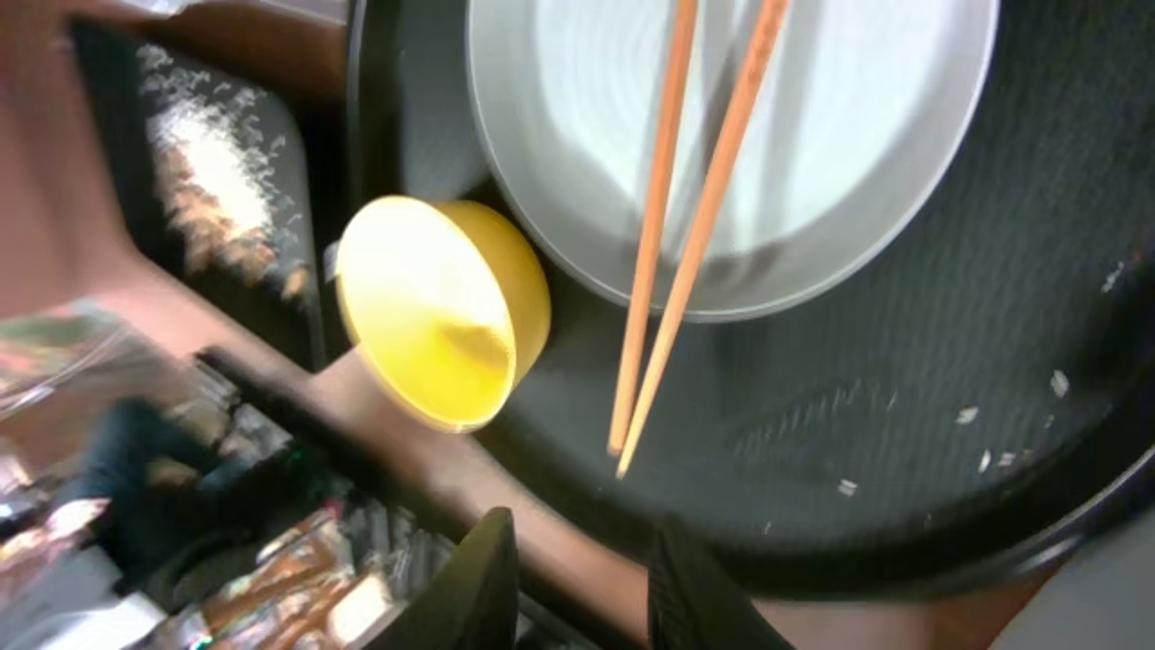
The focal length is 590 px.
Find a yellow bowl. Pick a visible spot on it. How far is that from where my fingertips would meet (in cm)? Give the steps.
Where the fingertips would meet: pixel (571, 539), depth ~ 9.5 cm
Yellow bowl: pixel (443, 291), depth ~ 34.1 cm
Ahead = object depth - fingertip depth = 34.1 - 9.5 = 24.6 cm
Right of the fingertips ~ -7.5 cm
Down from the fingertips ~ -5.4 cm
Distance = sqrt(ahead**2 + right**2 + down**2) = sqrt(24.6**2 + (-7.5)**2 + (-5.4)**2) = 26.3 cm
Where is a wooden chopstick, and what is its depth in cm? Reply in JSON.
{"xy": [652, 378], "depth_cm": 24.6}
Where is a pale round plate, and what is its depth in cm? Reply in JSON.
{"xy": [868, 98], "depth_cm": 19.0}
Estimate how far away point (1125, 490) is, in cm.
17.5
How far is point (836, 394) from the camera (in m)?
0.235
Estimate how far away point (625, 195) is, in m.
0.256
